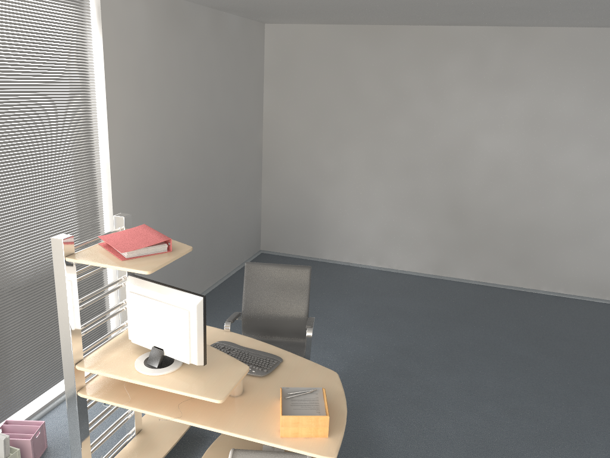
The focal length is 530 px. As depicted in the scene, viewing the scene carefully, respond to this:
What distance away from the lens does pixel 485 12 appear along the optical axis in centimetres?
478

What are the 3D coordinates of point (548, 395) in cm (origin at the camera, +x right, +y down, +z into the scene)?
(195, 133, 422)

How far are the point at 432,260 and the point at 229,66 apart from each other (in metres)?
3.39

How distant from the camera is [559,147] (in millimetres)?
5899

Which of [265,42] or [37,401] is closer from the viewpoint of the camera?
[37,401]

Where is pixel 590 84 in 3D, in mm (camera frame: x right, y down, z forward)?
(3052, -1540, 5656)

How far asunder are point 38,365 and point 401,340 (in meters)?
3.08

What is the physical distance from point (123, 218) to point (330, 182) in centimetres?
413

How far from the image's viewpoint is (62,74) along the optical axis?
3.62m

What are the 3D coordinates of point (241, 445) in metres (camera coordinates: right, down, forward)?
(-0.37, 1.26, 3.08)

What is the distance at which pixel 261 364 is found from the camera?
9.99ft

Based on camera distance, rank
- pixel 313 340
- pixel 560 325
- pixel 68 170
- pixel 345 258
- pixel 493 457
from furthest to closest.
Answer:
pixel 345 258 > pixel 560 325 > pixel 313 340 > pixel 68 170 > pixel 493 457

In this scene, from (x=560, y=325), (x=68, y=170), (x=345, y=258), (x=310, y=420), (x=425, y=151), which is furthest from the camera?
(x=345, y=258)

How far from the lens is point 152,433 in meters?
3.37

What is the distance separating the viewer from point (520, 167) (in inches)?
239

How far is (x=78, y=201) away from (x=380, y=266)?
406cm

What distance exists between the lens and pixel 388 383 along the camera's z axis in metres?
4.29

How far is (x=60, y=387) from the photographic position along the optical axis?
3.95m

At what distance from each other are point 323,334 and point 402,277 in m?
1.96

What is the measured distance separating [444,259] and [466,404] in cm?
277

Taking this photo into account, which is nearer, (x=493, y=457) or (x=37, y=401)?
(x=493, y=457)

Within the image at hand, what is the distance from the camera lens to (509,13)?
4.75 m

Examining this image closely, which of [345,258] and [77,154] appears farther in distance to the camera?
[345,258]
